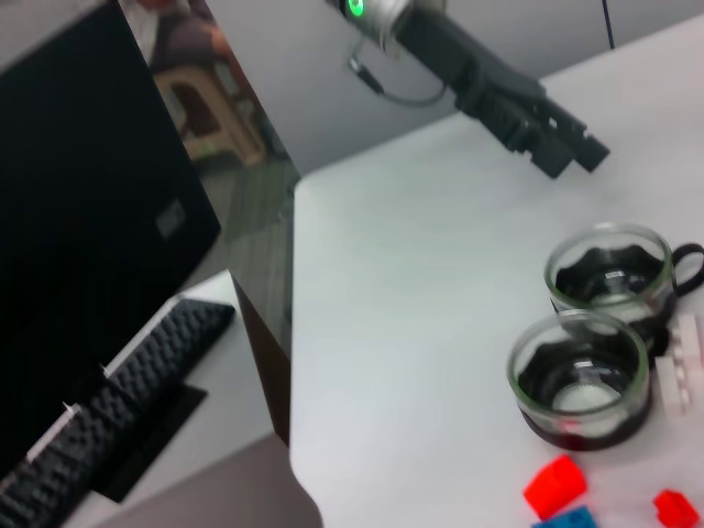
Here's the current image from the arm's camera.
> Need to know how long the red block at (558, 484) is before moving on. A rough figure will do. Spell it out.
Three centimetres
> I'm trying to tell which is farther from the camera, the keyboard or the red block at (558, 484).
The keyboard
